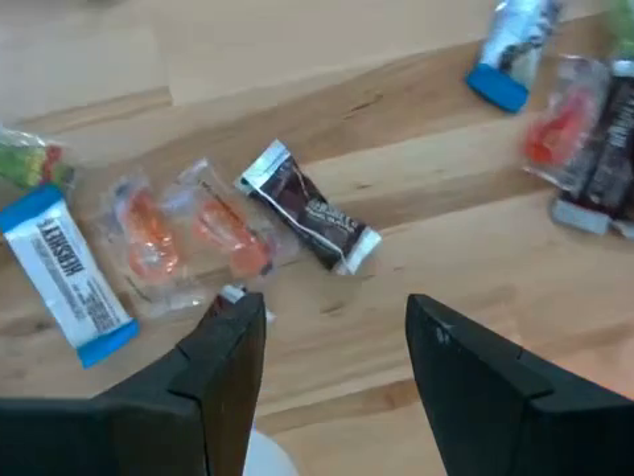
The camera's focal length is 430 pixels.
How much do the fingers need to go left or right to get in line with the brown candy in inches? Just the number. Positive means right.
-0.2
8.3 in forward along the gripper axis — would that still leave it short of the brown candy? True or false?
False.
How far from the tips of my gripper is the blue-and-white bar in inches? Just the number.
6.5
